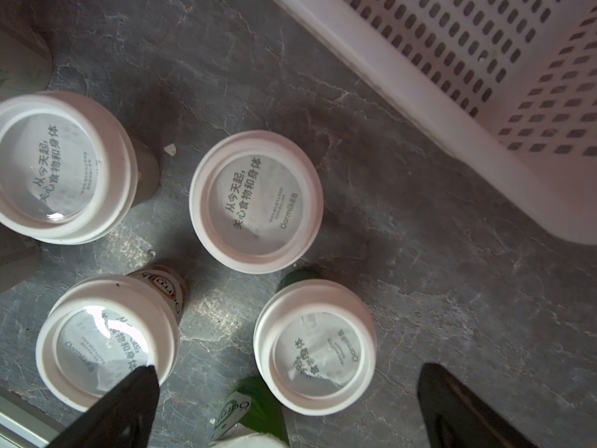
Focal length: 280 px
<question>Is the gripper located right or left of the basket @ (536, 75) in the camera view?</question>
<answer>left</answer>
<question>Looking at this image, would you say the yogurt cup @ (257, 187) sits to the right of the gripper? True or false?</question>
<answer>false</answer>
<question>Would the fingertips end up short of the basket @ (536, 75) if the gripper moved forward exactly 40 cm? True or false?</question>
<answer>false</answer>
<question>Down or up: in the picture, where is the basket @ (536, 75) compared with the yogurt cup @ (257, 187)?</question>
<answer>up</answer>
